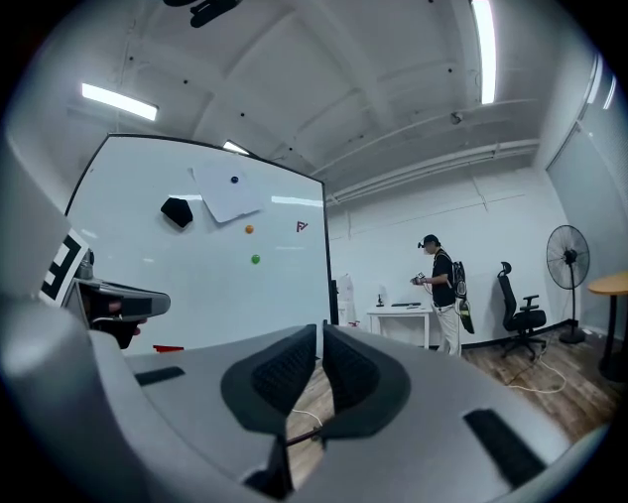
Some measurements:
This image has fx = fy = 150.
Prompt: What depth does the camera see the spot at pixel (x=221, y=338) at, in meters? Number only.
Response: 0.416

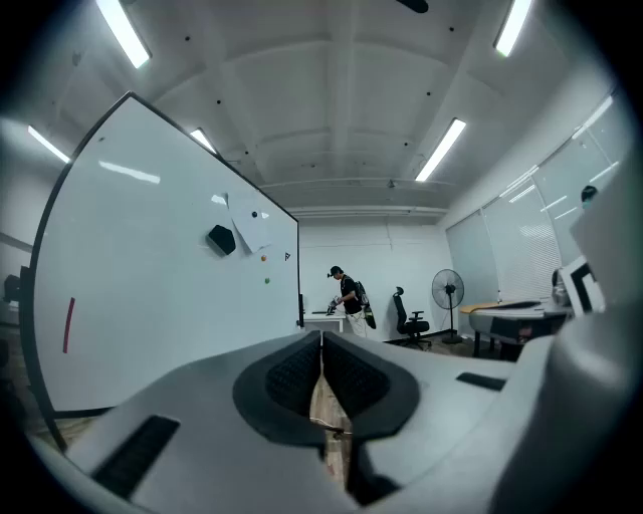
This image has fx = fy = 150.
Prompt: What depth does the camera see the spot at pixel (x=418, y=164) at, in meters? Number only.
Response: 2.827

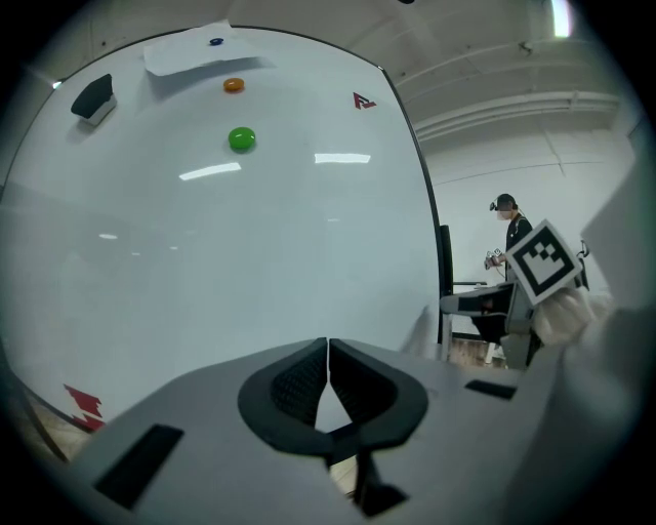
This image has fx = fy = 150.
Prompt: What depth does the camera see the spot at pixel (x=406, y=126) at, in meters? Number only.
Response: 0.274

